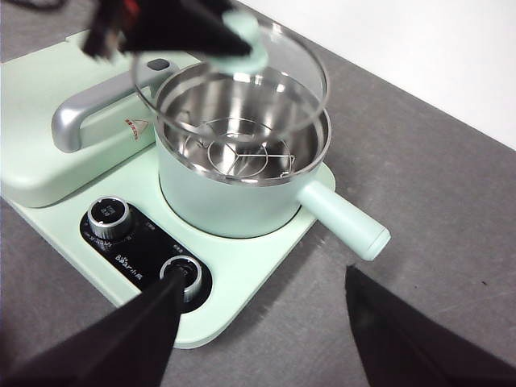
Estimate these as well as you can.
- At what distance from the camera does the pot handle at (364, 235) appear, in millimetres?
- Maybe 291 millimetres.
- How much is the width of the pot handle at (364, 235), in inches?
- About 1.1 inches, judging by the image.
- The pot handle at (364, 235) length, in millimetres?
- My estimate is 80 millimetres.
